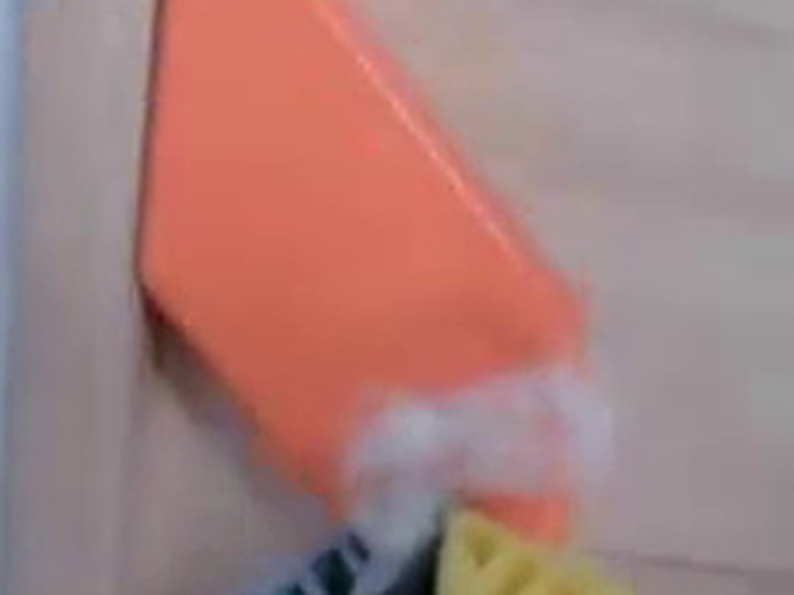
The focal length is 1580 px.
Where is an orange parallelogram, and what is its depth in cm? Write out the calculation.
Position in the image: (320, 253)
Opposite edges: (140, 278), (401, 77)
Apparent size = sqrt((401 - 140)^2 + (278 - 77)^2) = 329 px
True size: about 2.6 cm
Distance from the camera = focal length * true size / apparent size = 1580 * 2.6 / 329 = 12.5 cm
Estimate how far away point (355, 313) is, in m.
0.13
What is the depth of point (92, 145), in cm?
12.5
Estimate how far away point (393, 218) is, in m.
0.12
